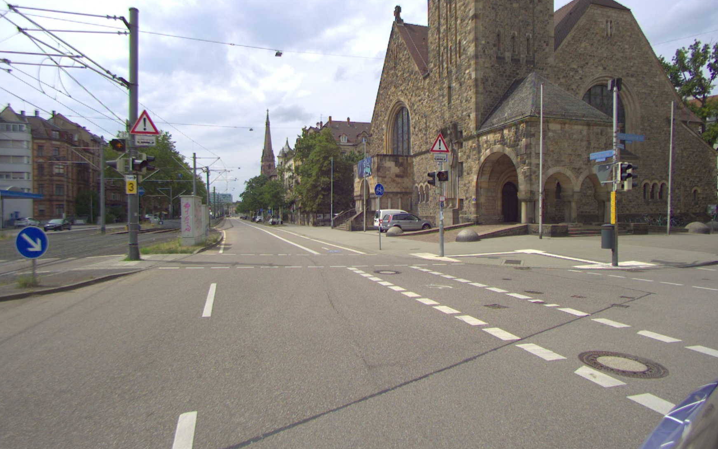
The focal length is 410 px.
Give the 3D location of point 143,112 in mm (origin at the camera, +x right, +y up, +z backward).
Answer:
(-6590, 3289, -12270)

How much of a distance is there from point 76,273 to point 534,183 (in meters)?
22.5

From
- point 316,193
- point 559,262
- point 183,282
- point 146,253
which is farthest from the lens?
point 316,193

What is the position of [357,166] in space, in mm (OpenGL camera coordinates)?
(-180, 6039, -43527)

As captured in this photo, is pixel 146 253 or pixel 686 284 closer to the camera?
pixel 686 284

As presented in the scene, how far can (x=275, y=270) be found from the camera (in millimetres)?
10753

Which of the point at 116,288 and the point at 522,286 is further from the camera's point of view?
the point at 522,286

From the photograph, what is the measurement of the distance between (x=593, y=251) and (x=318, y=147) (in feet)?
128

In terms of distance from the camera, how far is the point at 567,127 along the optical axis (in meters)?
24.6

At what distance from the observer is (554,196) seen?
3112 cm

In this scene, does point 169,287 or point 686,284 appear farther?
point 686,284

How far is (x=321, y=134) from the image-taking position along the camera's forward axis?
53683mm

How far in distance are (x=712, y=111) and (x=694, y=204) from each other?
956 inches

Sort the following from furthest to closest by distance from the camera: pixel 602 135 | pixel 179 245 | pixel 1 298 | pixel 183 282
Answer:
1. pixel 602 135
2. pixel 179 245
3. pixel 183 282
4. pixel 1 298

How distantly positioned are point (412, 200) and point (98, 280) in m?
32.5

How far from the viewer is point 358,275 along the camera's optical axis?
33.1 feet

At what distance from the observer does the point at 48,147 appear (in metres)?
74.8

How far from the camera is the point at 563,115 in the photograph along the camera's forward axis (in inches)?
973

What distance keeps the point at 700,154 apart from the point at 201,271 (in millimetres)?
47750

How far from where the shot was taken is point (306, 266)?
11895 mm

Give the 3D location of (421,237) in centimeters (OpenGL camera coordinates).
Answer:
(374, -75, -2454)

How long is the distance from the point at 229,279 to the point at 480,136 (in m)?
23.5

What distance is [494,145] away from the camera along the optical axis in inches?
1069
